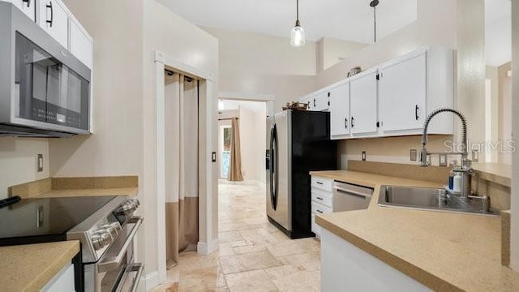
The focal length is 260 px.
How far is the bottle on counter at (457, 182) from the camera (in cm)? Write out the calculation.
Endpoints: (457, 172), (456, 192)
True size ≈ 12.2 cm
Apparent size = √((457 − 456)² + (192 − 172)²) = 20 px
Depth = focal length × true size / apparent size = 260 × 12.2 / 20 = 158.6 cm
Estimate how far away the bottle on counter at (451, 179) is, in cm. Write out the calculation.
Endpoints: (452, 171), (450, 190)
True size ≈ 12.0 cm
Apparent size = √((452 − 450)² + (190 − 171)²) = 19 px
Depth = focal length × true size / apparent size = 260 × 12.0 / 19 = 164.2 cm
